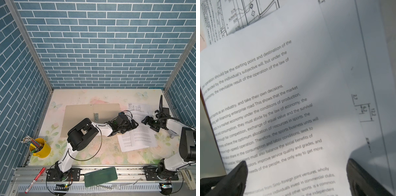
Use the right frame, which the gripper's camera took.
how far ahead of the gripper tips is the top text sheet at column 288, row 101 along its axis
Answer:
Approx. 0.041 metres.
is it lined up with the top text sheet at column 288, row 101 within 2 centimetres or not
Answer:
no
